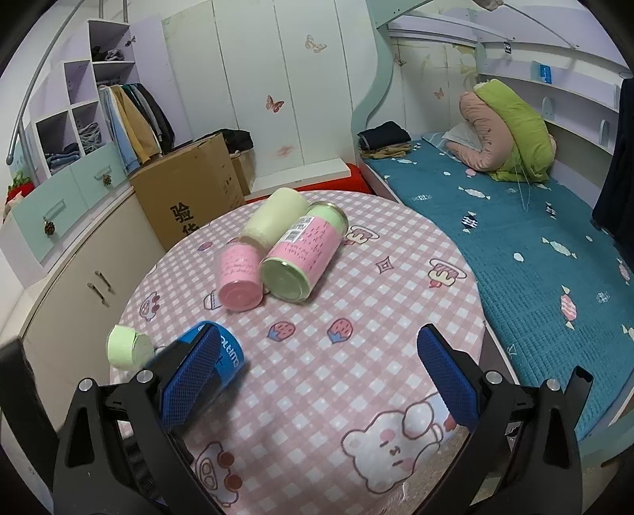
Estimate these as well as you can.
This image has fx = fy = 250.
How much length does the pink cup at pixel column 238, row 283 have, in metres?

0.087 metres

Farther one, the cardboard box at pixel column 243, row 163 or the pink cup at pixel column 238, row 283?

The cardboard box

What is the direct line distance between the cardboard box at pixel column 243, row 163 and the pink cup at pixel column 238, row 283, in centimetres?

129.4 centimetres

